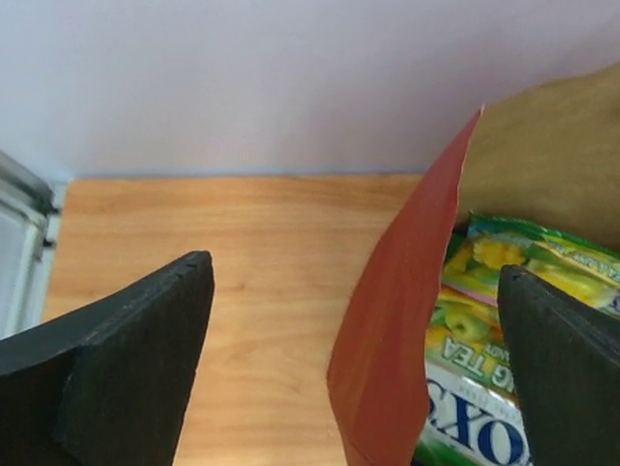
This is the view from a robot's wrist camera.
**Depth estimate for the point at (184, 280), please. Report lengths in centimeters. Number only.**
13

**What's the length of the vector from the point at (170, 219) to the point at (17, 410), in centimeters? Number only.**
39

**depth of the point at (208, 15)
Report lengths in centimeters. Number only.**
27

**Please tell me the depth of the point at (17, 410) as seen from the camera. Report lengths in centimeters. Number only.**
7

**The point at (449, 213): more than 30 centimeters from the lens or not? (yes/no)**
no

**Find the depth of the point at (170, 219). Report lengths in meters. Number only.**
0.45

